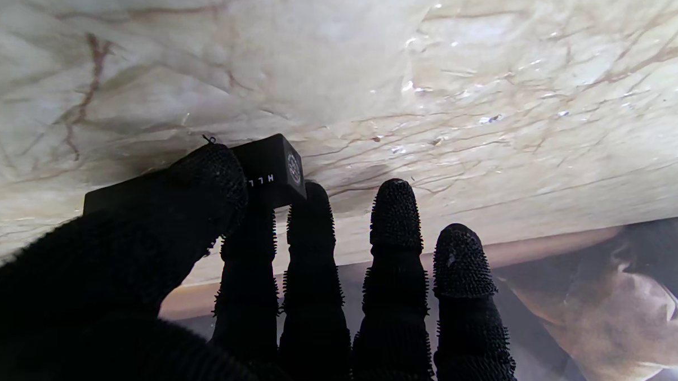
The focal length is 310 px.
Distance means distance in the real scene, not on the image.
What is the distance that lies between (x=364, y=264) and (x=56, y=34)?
34.6cm

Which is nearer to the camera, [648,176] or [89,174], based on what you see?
[89,174]

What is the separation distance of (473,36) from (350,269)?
31.8cm

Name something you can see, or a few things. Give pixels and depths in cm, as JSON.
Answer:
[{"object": "small black rectangular box", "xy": [272, 167], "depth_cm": 9.8}]

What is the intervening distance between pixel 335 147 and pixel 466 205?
0.137 m

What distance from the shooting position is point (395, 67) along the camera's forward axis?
8.1 centimetres

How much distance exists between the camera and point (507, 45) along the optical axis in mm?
83

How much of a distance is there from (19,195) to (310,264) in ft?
0.357

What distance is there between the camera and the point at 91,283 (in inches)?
1.94

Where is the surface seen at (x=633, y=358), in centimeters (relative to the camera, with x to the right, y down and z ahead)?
(32.5, 18.5, 34.4)

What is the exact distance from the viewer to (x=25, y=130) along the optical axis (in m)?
0.074

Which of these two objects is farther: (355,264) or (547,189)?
(355,264)

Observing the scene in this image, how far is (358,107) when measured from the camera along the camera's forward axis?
0.307 feet

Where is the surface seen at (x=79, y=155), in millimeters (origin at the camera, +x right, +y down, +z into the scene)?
(-76, -10, 86)

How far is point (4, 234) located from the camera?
13.3 centimetres

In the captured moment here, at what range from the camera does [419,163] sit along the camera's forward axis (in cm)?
14.0

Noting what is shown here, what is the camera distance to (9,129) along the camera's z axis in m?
0.073

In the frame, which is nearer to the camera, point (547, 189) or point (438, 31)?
point (438, 31)
